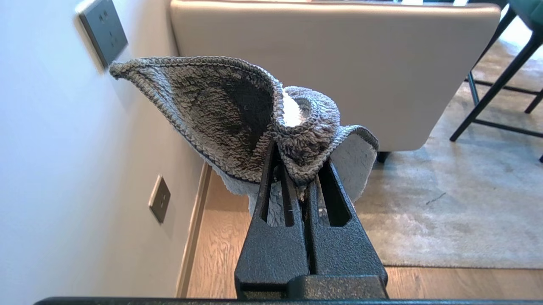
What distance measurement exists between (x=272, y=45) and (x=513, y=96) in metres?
1.563

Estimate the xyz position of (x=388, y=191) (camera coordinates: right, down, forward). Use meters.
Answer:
(0.469, 0.137, 1.111)

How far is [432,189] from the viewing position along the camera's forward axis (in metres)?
1.118

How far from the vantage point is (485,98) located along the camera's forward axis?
1.146 meters

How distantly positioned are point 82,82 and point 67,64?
0.104 feet

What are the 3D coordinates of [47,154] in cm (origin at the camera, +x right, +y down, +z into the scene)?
(-25.9, -0.3, 31.7)

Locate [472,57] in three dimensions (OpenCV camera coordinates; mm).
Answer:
(554, -276, 759)

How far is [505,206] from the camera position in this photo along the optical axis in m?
1.075

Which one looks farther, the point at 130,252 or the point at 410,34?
the point at 410,34

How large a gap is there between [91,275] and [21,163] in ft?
0.692

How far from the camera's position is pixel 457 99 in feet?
4.961

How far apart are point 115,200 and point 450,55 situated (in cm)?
88.1

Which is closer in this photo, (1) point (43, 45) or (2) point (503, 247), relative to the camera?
(1) point (43, 45)

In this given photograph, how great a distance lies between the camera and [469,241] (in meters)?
0.980

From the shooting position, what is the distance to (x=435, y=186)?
112.8 centimetres

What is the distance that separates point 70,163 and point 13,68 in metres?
0.127

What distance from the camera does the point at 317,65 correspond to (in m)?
0.782

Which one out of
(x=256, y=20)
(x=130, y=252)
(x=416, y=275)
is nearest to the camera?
(x=130, y=252)

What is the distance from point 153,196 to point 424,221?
36.97 inches

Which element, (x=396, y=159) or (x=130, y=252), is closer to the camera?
(x=130, y=252)

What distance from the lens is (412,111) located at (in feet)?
2.984

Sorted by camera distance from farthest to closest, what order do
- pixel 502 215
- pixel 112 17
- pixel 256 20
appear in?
pixel 502 215 > pixel 256 20 > pixel 112 17

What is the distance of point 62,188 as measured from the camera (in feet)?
1.125
